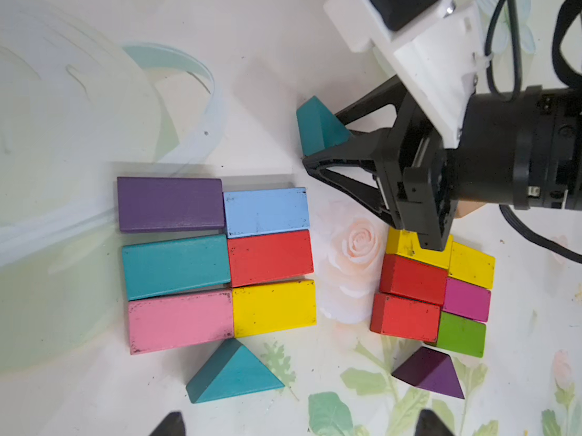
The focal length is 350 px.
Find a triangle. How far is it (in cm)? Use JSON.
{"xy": [233, 373], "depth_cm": 21.0}
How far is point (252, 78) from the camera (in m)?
0.26
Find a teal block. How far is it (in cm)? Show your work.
Location: (170, 266)
Opposite edges: (173, 240), (180, 291)
Size in pixels = √((180 - 173)² + (291 - 240)²) = 51 px
Actual size ≈ 2.9 cm
Distance from the camera = focal length × actual size / size in pixels = 350 × 2.9 / 51 = 19.9 cm
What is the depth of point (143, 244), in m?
0.20
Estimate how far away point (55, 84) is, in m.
0.20
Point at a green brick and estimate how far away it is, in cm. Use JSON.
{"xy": [460, 332], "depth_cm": 31.5}
